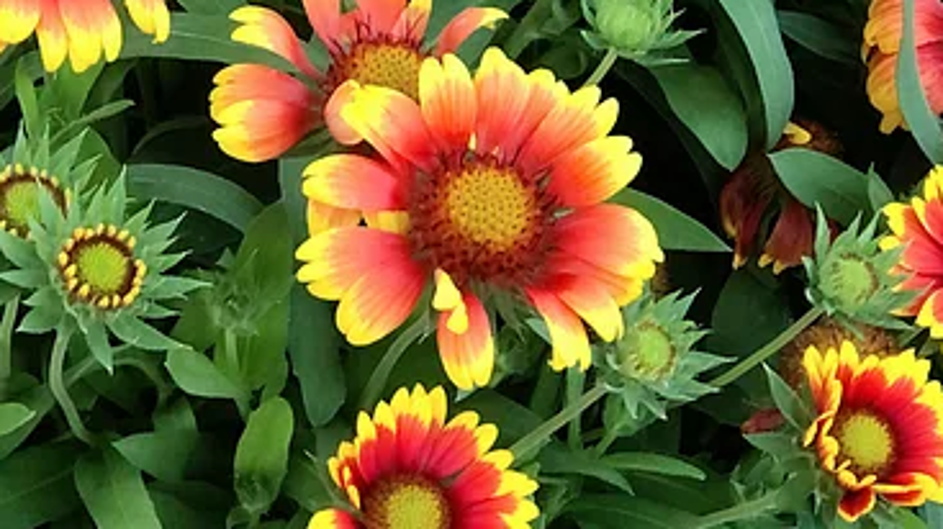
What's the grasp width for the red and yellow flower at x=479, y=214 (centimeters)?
7.8 cm
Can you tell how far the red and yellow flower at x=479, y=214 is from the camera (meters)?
0.873 m
